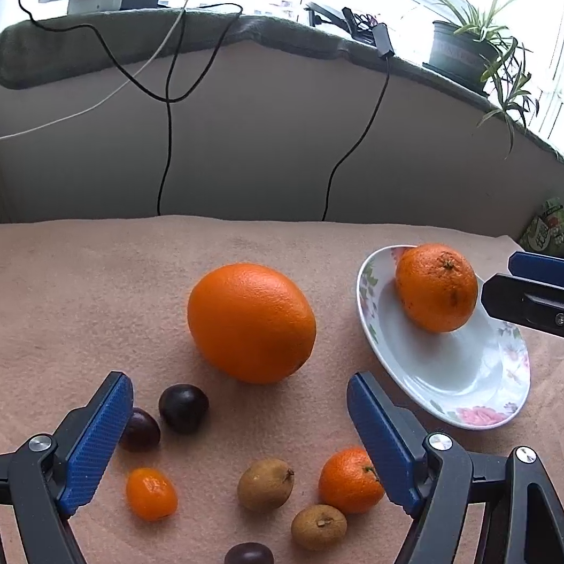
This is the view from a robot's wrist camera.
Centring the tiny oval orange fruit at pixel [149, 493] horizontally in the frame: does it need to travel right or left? right
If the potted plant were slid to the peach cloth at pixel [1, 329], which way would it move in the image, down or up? down
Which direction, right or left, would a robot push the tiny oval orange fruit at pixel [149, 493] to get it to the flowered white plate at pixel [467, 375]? right
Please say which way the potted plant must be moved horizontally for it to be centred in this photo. left
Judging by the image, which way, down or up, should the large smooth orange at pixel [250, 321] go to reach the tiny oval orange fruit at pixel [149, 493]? down
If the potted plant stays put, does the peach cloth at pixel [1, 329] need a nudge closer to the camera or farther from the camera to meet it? farther
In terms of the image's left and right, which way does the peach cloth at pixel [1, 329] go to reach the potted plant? right
